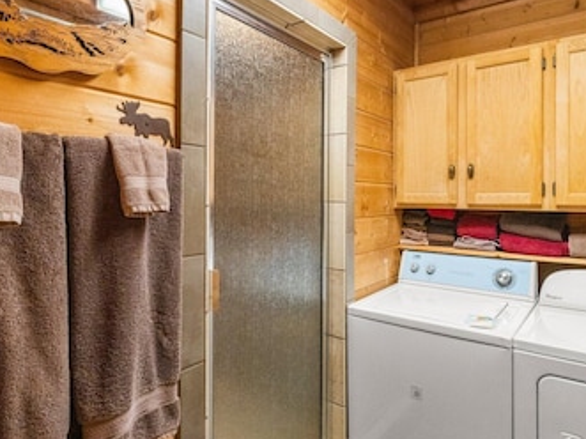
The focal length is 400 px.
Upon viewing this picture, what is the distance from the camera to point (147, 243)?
98cm

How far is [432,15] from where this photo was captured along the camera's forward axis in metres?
2.35

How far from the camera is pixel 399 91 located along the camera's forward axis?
2.17 meters

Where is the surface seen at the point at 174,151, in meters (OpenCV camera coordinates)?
(-0.29, -0.18, 1.03)

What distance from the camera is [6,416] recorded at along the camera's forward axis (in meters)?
0.77

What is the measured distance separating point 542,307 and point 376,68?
4.76 feet

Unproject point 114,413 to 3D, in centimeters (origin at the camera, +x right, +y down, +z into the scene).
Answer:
(-37, 40, 89)

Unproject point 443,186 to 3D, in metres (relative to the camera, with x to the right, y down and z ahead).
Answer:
(0.81, -0.18, 2.02)

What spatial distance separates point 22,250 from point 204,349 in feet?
2.08

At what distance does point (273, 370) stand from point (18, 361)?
1063 millimetres

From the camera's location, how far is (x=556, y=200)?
170cm

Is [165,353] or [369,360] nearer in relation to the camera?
[165,353]

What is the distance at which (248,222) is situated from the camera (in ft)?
5.02

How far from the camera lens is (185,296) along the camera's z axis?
3.93ft

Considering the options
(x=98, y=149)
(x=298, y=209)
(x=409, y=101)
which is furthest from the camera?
(x=409, y=101)

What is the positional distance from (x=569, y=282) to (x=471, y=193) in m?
0.59

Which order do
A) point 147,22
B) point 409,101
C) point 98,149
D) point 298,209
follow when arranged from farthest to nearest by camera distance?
point 409,101, point 298,209, point 147,22, point 98,149

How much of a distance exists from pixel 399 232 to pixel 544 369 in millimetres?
1093

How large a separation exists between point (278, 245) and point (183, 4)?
933 millimetres

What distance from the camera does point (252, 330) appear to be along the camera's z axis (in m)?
1.57

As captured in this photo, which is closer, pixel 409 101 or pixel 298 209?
pixel 298 209

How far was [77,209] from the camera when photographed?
2.83 feet

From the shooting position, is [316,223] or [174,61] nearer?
[174,61]
